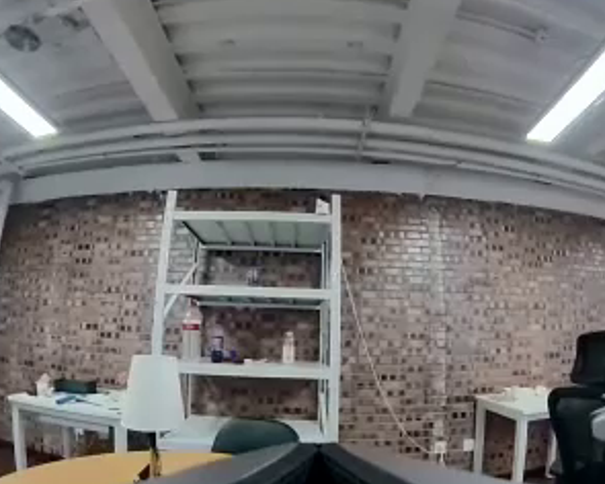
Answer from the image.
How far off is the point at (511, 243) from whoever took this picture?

about 232.8 centimetres

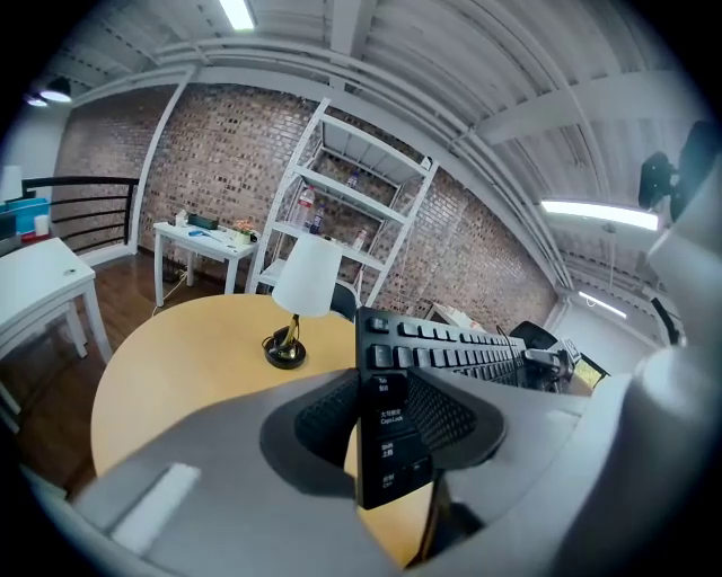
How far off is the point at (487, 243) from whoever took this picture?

about 217.9 centimetres

